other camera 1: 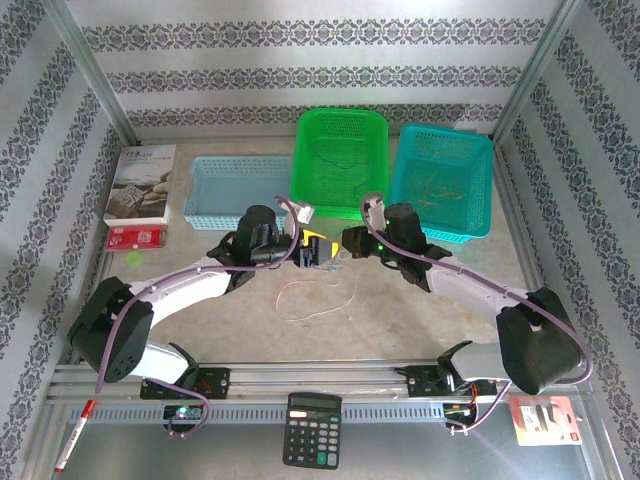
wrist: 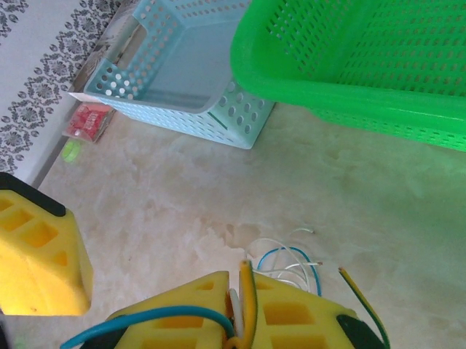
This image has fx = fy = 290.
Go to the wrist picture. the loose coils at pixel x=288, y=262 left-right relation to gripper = right
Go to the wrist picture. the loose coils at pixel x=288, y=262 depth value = 230 mm
